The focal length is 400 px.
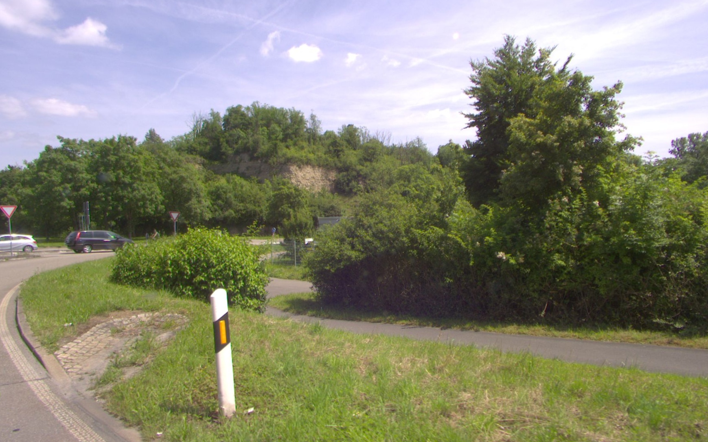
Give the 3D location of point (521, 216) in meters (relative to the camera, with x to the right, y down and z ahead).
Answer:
(5.38, -0.11, 12.88)

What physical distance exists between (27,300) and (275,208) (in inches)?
2394

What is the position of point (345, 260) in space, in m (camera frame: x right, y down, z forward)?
(-0.32, 1.44, 15.25)

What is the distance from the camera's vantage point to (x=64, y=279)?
10.8m

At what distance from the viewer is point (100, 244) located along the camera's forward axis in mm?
31738

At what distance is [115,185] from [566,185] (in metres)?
57.3

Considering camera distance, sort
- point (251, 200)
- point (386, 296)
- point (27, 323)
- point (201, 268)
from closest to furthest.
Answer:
point (27, 323) < point (201, 268) < point (386, 296) < point (251, 200)

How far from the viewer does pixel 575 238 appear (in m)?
10.6

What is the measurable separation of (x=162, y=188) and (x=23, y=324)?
53161mm

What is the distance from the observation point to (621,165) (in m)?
11.9

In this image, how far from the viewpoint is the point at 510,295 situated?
11209 millimetres

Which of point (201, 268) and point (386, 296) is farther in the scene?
point (386, 296)

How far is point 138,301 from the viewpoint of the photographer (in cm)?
731

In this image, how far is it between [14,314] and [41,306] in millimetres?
649

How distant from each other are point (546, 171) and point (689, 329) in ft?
16.0

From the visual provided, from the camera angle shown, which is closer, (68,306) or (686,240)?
(68,306)

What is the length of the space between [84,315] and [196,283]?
97.5 inches

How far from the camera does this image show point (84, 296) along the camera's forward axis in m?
7.76

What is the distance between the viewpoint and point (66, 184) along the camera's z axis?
152ft

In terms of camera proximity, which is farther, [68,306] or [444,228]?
[444,228]

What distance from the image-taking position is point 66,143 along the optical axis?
48.4 meters

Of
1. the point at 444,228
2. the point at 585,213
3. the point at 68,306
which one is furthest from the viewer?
the point at 444,228

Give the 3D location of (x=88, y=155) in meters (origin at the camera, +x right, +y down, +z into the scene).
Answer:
(-33.80, -8.00, 51.08)
